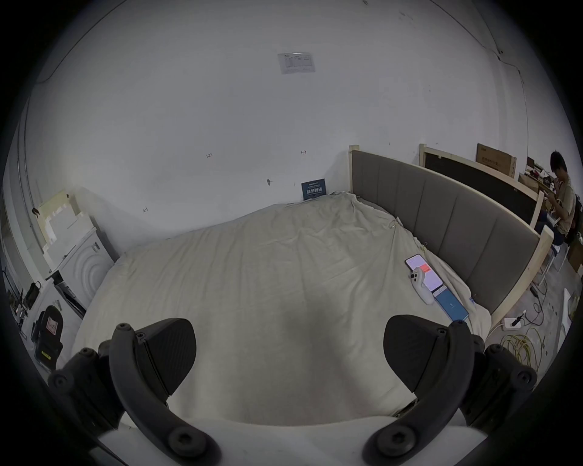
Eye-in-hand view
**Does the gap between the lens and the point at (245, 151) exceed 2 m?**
No.

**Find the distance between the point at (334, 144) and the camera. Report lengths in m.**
1.090 m.

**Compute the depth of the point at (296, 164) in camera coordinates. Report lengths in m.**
1.121 m.

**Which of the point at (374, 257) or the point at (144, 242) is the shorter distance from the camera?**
The point at (374, 257).

